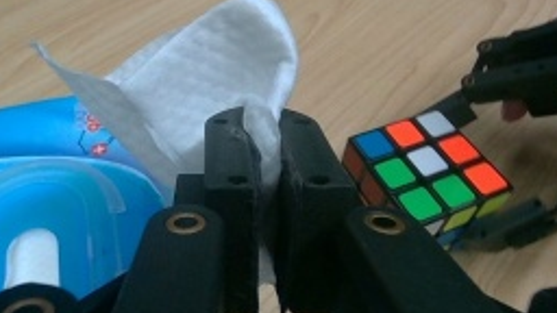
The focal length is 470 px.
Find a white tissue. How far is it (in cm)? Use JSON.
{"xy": [153, 111], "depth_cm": 11.5}
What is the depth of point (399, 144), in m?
0.231
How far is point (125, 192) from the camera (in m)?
0.200
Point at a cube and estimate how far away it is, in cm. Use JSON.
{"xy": [416, 166], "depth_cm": 22.1}
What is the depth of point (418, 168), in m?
0.221
